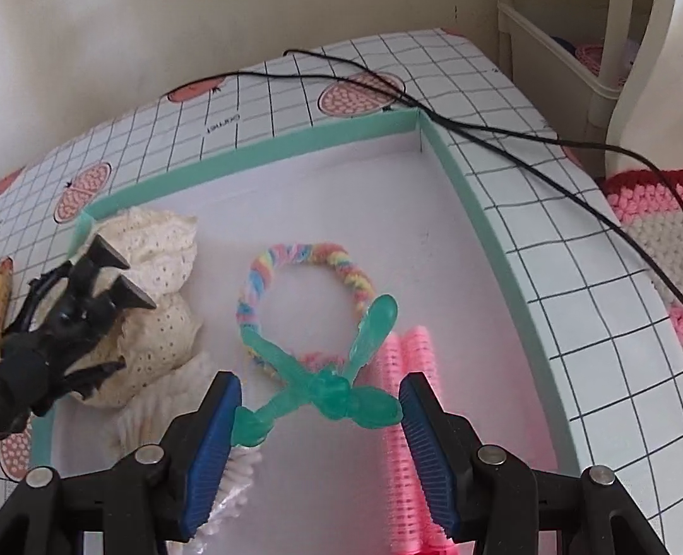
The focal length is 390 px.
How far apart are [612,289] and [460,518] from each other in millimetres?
158

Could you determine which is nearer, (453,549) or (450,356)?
(453,549)

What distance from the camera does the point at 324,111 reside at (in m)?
0.28

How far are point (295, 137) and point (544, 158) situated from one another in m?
0.16

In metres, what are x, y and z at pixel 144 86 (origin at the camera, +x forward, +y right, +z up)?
(0.398, -0.242, 0.240)

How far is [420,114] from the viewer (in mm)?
210

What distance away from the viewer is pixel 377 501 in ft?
0.43

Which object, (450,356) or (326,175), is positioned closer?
(450,356)

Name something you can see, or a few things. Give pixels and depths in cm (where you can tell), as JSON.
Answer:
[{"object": "box floor", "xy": [372, 206], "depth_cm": 21.1}, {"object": "pink hair roller clip", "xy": [410, 516], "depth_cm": 10.8}, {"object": "black cable", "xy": [549, 143]}]

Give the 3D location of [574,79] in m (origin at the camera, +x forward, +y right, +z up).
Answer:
(0.266, 0.208, 0.173)

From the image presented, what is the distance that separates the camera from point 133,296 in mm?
124

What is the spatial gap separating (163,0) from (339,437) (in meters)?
0.45

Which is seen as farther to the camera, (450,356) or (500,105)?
(500,105)

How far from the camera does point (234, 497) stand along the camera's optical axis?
0.443 ft

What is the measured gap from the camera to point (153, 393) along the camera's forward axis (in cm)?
14.1

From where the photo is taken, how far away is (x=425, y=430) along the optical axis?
3.56 inches

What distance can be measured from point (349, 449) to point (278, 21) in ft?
1.40

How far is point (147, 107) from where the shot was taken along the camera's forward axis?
1.131 feet
